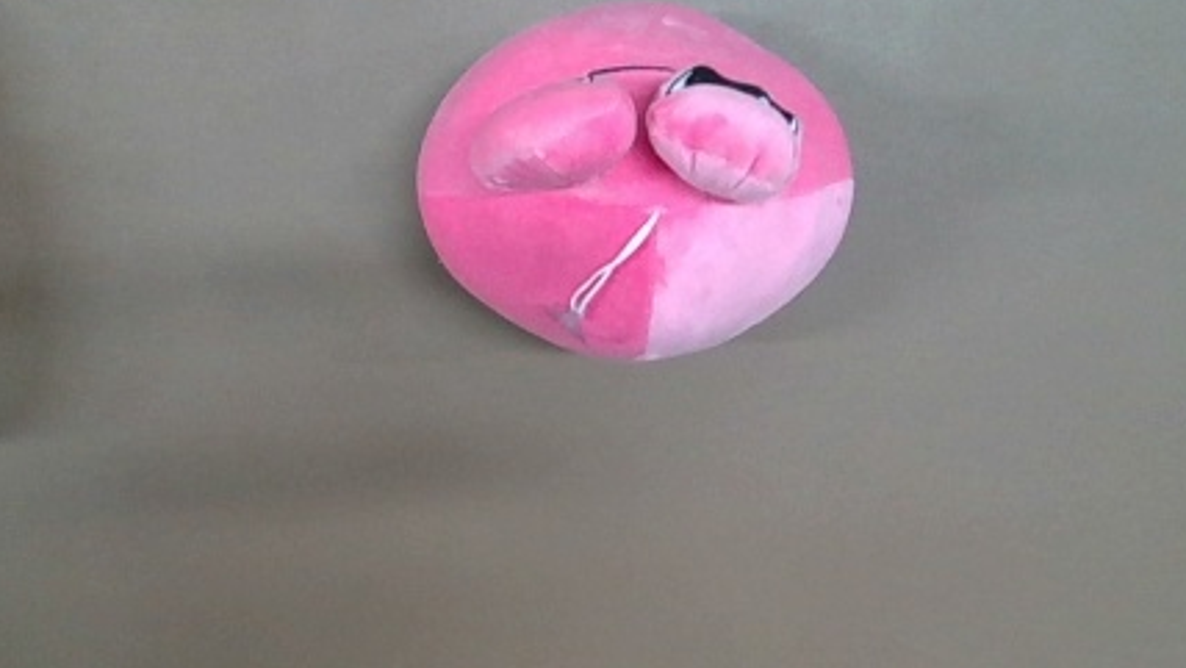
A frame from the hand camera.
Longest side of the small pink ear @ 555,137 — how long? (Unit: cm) 5.6
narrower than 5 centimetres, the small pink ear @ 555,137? yes
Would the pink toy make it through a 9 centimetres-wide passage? no
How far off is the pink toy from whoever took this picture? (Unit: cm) 39.3
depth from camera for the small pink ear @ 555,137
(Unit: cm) 35.3
